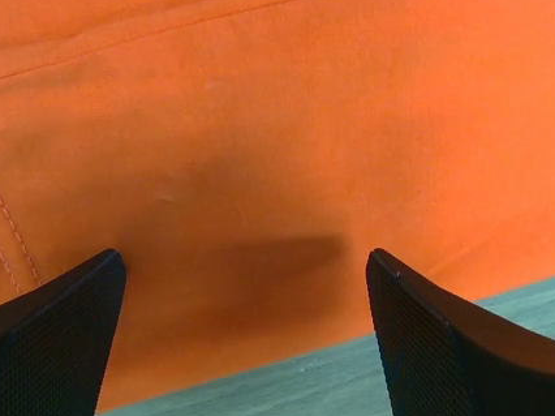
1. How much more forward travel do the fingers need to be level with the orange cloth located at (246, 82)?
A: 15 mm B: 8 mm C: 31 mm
C
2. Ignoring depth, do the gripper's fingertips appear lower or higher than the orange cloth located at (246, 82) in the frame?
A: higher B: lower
B
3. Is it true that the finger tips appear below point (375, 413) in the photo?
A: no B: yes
A
